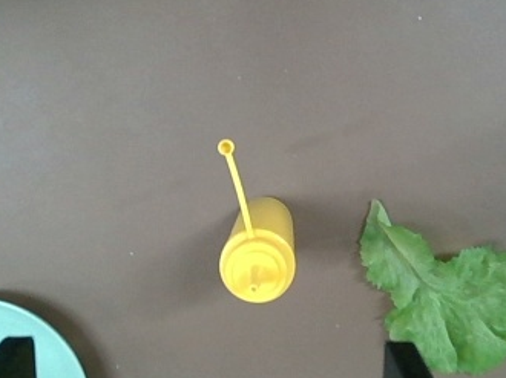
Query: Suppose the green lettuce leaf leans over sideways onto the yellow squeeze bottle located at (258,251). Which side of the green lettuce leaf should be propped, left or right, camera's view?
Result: left
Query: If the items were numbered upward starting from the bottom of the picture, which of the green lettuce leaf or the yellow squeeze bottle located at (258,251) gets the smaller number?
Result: the green lettuce leaf
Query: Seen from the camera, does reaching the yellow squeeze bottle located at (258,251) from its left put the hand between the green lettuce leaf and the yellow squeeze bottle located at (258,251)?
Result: no
